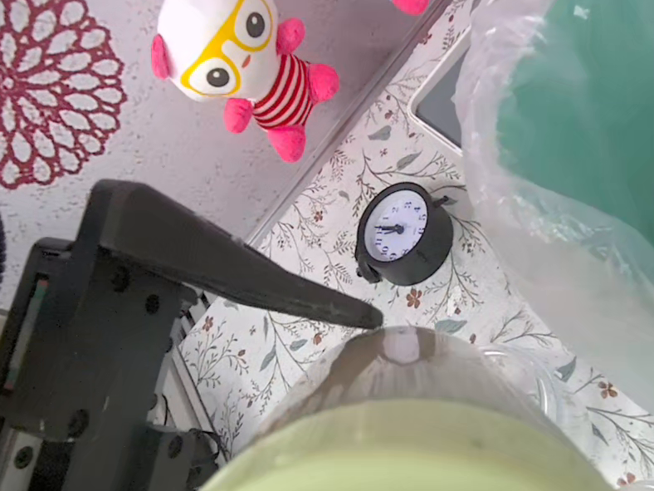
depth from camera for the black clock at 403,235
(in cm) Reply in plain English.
Approximately 52 cm.

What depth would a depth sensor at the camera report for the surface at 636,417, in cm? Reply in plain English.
Depth: 36 cm.

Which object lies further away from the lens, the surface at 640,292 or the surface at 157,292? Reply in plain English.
The surface at 157,292, I'd say.

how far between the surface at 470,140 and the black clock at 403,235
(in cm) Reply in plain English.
I get 32 cm.

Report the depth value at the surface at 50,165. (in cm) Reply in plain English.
Close to 66 cm.

